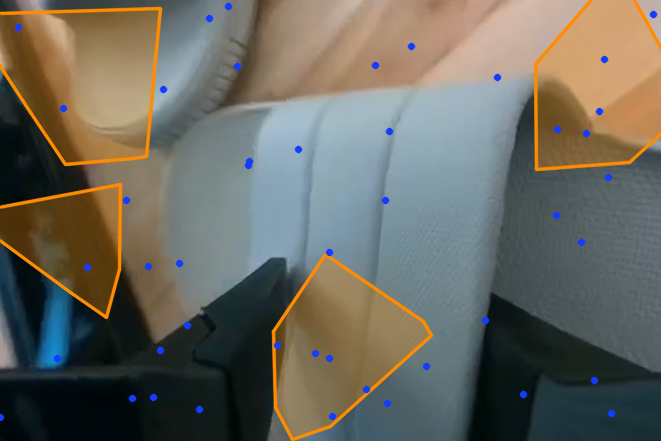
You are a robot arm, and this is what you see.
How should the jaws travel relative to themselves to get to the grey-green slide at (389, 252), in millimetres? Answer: 5 millimeters to the right, then 18 millimeters up, then 22 millimeters back
